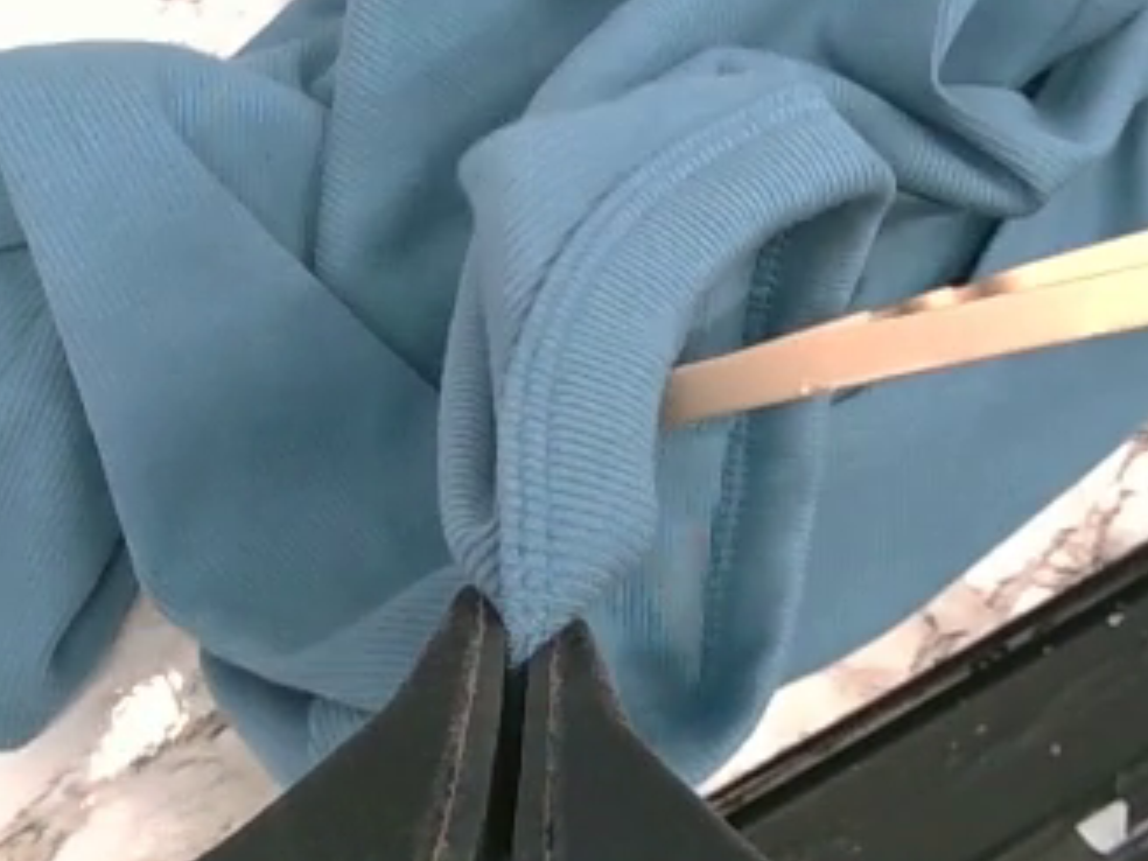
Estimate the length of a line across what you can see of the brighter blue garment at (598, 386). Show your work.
Physical span ≈ 17.8 cm
Opposite edges: (302, 0), (813, 667)
Apparent span = √((813 - 302)² + (667 - 0)²) = 840 px
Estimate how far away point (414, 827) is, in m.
0.09
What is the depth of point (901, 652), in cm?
33.1
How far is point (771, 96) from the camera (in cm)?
17.1
